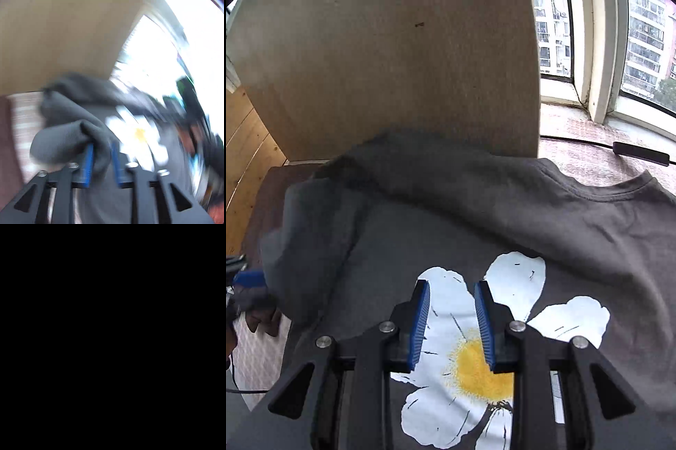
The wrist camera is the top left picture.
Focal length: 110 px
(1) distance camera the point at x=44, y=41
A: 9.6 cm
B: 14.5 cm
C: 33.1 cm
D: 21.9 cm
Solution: B
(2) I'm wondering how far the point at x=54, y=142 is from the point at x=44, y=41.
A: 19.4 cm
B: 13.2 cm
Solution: A
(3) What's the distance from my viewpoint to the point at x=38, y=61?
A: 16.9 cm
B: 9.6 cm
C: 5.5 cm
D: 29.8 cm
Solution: A
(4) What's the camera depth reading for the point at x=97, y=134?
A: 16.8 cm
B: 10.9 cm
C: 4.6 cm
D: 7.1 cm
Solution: B
